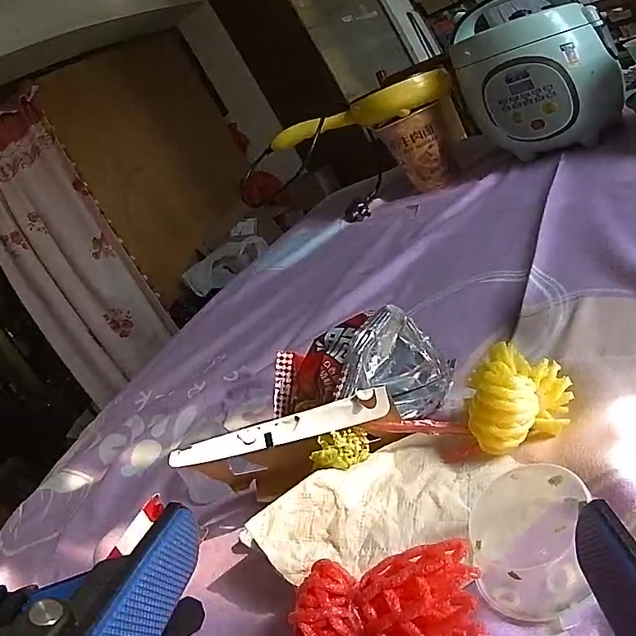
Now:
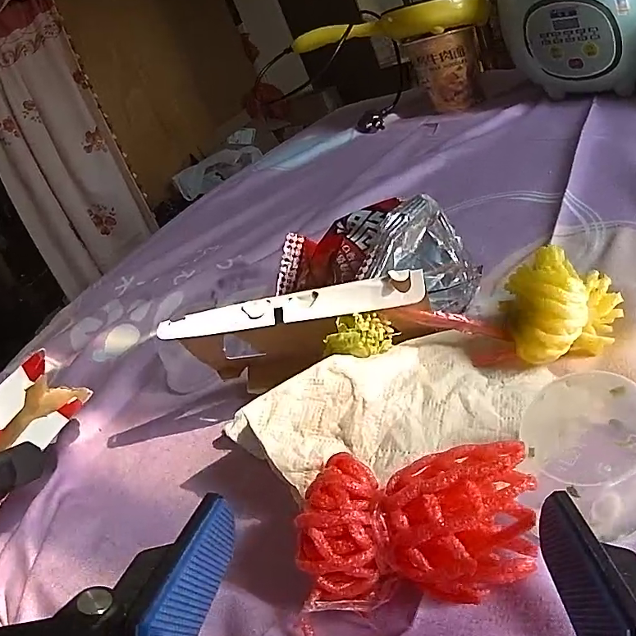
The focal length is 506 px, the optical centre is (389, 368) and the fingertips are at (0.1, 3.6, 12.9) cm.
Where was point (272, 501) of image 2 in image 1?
[280, 598]
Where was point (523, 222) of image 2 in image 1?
[494, 306]
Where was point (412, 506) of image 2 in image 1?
[377, 600]
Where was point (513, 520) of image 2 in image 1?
[458, 606]
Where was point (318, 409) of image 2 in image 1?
[308, 519]
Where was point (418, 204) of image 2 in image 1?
[385, 316]
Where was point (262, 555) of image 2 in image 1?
out of view
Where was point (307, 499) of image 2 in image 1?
[297, 599]
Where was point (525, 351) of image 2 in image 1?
[486, 445]
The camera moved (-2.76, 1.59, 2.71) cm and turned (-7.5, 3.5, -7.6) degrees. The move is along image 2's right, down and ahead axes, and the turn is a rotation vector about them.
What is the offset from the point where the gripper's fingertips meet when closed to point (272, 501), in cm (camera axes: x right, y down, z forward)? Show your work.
Match in image 1: (280, 598)
Lens distortion: too large to triangulate
Depth by eye ≈ 19.5 cm
Right of the camera ≈ -4.8 cm
Down from the camera ≈ 5.4 cm
Offset = (right, down, depth) - fingertips = (-4.8, 5.4, 19.5) - (0.1, 3.6, 12.9) = (-4.9, 1.8, 6.6) cm
If I closed now, would that point be between the fingertips? no
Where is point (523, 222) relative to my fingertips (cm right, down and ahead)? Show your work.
Match in image 1: (494, 306)
Lens distortion: too large to triangulate
Depth by eye ≈ 30.8 cm
Right of the camera ≈ 8.6 cm
Down from the camera ≈ -9.4 cm
Offset = (right, down, depth) - fingertips = (8.6, -9.4, 30.8) - (0.1, 3.6, 12.9) = (8.5, -13.0, 17.9) cm
If I closed now, would that point be between the fingertips? no
